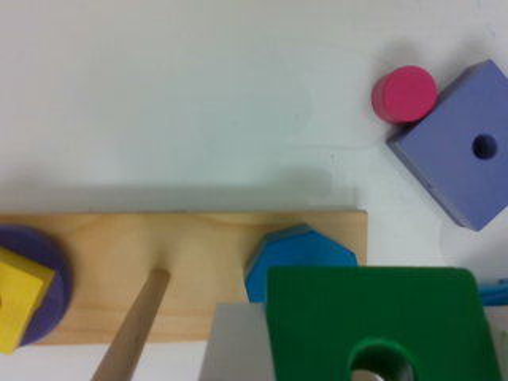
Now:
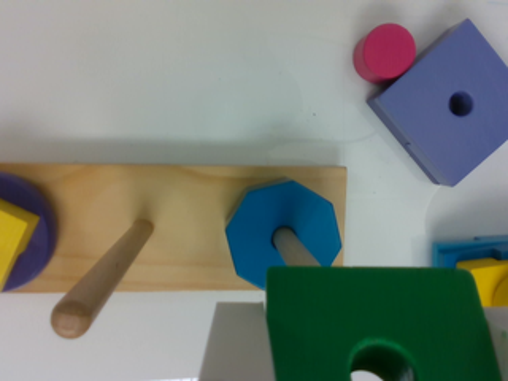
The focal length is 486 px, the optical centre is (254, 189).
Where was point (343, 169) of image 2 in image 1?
[364, 213]
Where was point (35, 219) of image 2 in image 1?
[51, 275]
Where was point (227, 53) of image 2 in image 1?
[243, 97]
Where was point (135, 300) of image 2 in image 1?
[152, 350]
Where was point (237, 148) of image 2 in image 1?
[254, 192]
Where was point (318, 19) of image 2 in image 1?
[335, 61]
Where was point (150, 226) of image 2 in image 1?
[166, 275]
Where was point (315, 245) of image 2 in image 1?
hidden
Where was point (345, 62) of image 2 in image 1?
[363, 104]
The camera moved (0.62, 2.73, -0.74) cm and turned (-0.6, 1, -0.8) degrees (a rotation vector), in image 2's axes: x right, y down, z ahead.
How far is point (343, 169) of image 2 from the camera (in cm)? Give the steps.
Same point in image 1: (364, 213)
Lens distortion: small
With the camera's turn undone = (364, 213) rotated by (0.6, -1, 0.8) degrees = (355, 209)
Disparity in y = 209 - 169 = 40 px
Pixels from centre = 209 - 189 = 20 px
Depth = (focal length * move down - pixels from centre * move ahead) / disparity = (486 * 2.73 - 20 * (-0.74)) / 40 = (1326.78 - (-14.8)) / 40 = 1341.58 / 40 = 33.5 cm
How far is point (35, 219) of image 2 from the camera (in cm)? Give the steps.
Same point in image 1: (51, 275)
Lens distortion: small
With the camera's turn undone = (51, 275) rotated by (0.6, -1, 0.8) degrees = (40, 267)
Disparity in y = 267 - 219 = 48 px
Pixels from centre = 267 - 189 = 78 px
Depth = (focal length * move down - pixels from centre * move ahead) / disparity = (486 * 2.73 - 78 * (-0.74)) / 48 = (1326.78 - (-57.72)) / 48 = 1384.5 / 48 = 28.8 cm
